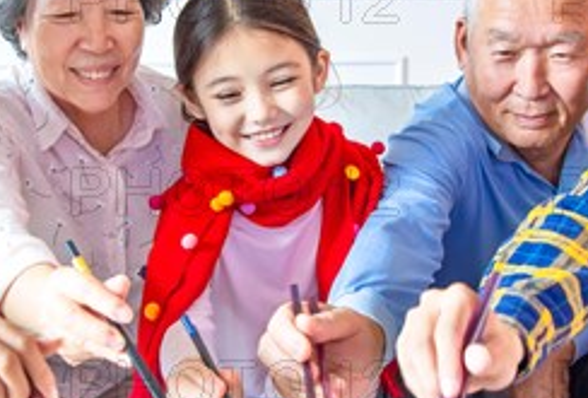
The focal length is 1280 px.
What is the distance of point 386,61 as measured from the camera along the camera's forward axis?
3.33m

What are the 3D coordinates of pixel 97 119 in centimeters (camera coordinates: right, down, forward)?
(-26, -11, 172)

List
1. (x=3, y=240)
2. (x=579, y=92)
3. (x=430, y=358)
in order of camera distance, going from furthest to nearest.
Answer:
(x=579, y=92) > (x=3, y=240) > (x=430, y=358)

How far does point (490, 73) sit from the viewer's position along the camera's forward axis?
1.67 meters

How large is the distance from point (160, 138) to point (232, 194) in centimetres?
17

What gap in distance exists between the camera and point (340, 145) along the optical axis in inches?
67.6

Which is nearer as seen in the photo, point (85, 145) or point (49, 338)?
point (49, 338)

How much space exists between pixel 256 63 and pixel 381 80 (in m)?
1.80

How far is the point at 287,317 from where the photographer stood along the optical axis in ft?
3.70

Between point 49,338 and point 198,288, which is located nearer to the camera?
point 49,338

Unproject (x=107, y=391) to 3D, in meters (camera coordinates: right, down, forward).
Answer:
(-0.24, 0.25, 1.66)

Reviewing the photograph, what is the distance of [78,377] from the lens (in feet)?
5.43

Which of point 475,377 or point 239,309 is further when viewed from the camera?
point 239,309

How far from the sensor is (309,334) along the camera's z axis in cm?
110

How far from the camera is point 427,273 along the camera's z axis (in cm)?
154

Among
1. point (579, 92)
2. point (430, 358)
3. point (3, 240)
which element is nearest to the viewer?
point (430, 358)

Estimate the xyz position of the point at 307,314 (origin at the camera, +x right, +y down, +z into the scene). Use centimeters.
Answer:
(1, 10, 111)

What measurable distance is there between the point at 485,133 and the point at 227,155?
0.35 m

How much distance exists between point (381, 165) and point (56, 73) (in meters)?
0.45

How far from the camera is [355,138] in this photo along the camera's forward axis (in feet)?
6.94

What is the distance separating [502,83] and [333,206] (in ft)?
0.89

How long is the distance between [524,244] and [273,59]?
1.49 feet

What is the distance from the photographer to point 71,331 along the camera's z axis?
3.52 ft
